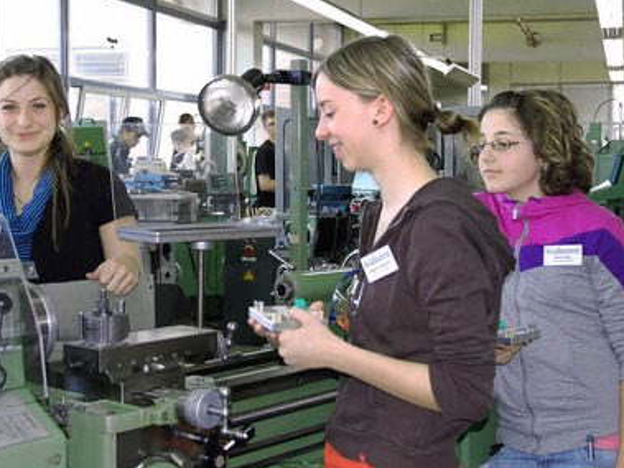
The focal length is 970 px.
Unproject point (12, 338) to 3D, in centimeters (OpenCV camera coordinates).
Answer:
(-39, 13, 123)

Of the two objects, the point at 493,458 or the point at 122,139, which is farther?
the point at 122,139

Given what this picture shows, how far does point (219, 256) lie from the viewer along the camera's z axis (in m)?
5.40

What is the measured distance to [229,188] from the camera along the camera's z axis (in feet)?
13.2

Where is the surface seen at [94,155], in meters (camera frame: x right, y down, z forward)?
(-0.84, -0.30, 3.70)

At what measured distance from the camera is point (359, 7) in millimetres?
10309

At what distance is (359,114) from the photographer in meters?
1.15

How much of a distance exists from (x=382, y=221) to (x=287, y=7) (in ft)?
27.2

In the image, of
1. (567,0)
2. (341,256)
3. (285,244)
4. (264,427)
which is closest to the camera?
(264,427)

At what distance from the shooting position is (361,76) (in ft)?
3.74

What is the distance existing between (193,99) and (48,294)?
753 centimetres

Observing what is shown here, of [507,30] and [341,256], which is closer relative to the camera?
[341,256]

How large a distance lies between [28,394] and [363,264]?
0.47 m

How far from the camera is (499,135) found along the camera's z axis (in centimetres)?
157

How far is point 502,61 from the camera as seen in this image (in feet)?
42.4

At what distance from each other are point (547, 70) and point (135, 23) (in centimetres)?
850

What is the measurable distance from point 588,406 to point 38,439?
0.81m

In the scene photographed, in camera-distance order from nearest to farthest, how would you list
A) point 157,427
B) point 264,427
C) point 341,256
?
point 157,427 → point 264,427 → point 341,256

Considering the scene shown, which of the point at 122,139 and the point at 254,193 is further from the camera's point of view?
the point at 254,193

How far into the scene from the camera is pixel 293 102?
2.79 metres

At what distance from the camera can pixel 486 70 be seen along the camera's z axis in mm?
14836

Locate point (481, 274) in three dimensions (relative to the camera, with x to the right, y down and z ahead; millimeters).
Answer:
(183, 44, 1061)

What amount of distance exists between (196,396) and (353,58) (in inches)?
19.3
